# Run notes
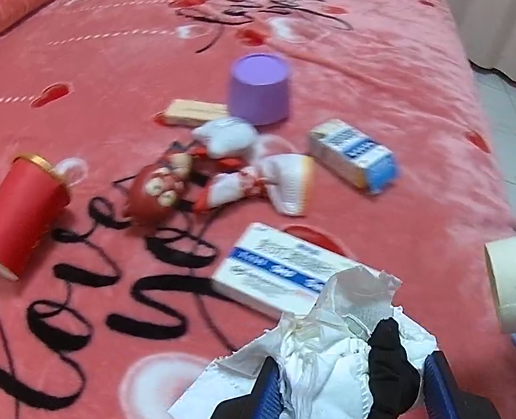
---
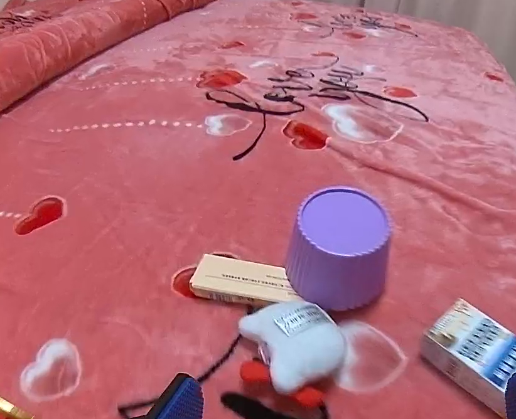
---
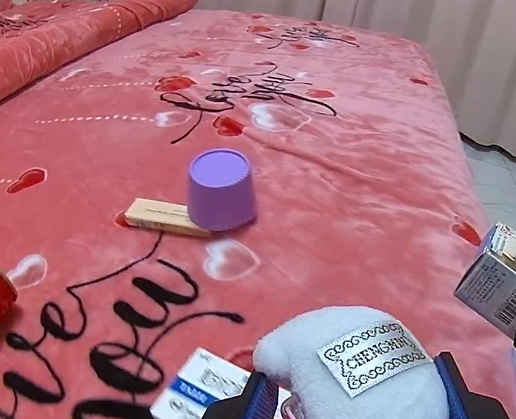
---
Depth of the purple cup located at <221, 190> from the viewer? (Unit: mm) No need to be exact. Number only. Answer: 321
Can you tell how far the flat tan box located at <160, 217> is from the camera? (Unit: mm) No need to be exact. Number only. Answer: 355
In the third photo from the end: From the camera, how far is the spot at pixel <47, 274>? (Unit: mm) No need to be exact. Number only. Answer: 272
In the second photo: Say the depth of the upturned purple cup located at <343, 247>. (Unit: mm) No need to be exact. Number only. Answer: 199
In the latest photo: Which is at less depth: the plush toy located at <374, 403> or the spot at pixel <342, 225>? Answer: plush toy located at <374, 403>
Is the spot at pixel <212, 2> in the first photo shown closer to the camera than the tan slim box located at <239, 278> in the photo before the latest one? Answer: No
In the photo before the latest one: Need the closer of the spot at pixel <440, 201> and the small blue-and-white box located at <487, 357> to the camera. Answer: small blue-and-white box located at <487, 357>
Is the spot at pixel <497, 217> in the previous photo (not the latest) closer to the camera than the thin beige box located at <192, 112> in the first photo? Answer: Yes
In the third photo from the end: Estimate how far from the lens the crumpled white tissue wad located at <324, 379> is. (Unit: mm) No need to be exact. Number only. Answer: 95
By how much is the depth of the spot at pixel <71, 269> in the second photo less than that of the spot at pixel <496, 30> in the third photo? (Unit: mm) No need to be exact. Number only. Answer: 1155
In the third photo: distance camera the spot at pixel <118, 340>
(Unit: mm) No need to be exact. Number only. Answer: 263
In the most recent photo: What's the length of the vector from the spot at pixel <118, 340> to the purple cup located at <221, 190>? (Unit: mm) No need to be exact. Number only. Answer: 143
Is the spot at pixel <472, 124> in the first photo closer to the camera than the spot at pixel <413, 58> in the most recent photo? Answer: Yes
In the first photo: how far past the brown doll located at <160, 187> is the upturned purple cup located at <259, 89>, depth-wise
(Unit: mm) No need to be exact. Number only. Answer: 49
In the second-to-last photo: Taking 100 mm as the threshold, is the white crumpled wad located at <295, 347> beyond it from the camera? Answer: Yes
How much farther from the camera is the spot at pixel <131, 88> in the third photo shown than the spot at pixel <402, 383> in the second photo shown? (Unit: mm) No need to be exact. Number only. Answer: 523
